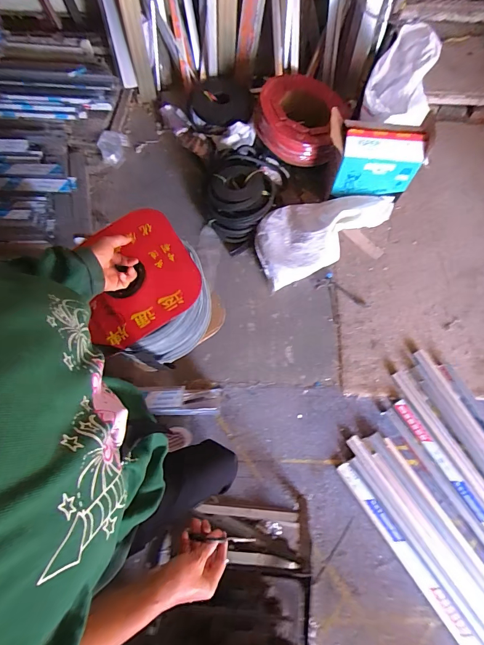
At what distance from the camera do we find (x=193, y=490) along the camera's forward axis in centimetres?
73.7

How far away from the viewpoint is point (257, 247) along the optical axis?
170.2 centimetres

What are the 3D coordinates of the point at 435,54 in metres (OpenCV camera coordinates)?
(0.782, -1.086, 1.397)

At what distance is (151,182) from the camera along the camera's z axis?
1.882 metres

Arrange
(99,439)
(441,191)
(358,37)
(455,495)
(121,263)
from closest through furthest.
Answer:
(99,439) < (121,263) < (455,495) < (358,37) < (441,191)

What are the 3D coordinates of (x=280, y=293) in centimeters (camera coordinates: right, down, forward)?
(18.4, -13.7, 165.1)

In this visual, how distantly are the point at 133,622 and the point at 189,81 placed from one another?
2.456m

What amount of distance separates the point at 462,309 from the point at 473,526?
0.916 m

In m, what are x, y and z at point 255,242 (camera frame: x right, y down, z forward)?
(0.068, -0.395, 1.696)

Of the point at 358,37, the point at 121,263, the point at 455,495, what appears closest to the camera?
the point at 121,263

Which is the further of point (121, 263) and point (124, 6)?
point (124, 6)

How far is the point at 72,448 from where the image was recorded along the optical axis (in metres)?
0.257

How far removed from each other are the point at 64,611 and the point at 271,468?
1.229 m

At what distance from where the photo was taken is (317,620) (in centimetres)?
124.4

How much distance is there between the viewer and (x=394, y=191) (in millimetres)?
1691

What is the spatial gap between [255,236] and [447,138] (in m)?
1.262

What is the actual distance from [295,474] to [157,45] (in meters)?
2.419

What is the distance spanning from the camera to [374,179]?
5.355 ft

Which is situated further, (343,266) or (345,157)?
(343,266)

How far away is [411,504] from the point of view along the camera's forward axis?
4.511 feet

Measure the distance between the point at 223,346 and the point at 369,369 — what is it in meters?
0.663

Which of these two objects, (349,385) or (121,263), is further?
(349,385)

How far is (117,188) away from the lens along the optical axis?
1.828m
